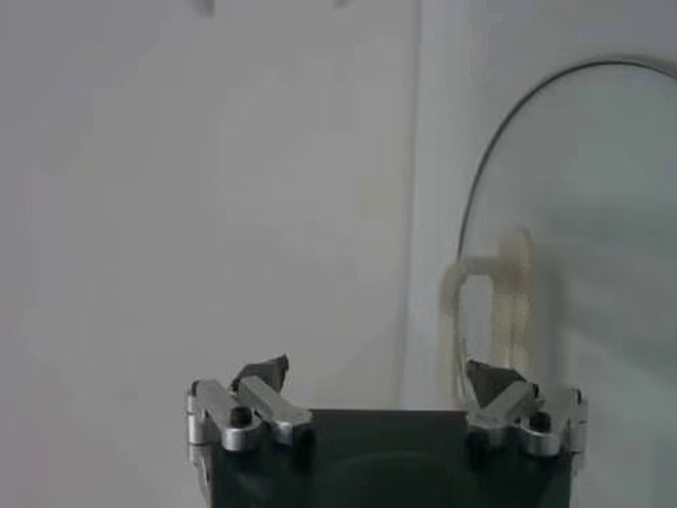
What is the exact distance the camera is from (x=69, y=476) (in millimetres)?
558

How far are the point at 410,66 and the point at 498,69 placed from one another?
0.660 feet

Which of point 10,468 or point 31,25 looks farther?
point 10,468

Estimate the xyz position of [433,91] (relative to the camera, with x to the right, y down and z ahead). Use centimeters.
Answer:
(9.3, -15.8, 43.8)

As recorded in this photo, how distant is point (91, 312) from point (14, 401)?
0.137 metres

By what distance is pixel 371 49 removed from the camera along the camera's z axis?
48.4 centimetres

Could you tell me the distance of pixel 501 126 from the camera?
30.6cm

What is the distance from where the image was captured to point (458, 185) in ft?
1.255

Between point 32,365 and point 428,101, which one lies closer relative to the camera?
point 428,101

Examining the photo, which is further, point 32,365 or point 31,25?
point 32,365

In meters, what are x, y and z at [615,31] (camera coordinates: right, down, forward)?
(0.127, -0.102, 0.200)

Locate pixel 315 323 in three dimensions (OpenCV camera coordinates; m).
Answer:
(-0.028, 0.084, 0.553)

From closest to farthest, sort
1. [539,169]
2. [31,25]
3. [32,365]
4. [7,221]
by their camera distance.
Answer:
1. [539,169]
2. [31,25]
3. [7,221]
4. [32,365]

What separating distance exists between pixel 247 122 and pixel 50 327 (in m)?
0.313

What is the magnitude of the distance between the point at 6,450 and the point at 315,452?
1.868 feet

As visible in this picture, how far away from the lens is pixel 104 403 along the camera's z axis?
542 millimetres

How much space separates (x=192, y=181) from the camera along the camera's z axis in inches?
19.45

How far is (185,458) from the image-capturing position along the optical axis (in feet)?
1.883

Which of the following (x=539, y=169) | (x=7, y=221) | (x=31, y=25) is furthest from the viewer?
(x=7, y=221)

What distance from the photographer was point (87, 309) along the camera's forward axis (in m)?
0.512

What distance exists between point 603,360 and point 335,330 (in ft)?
1.222

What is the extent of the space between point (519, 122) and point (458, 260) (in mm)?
134

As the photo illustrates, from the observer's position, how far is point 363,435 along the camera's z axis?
15.3cm
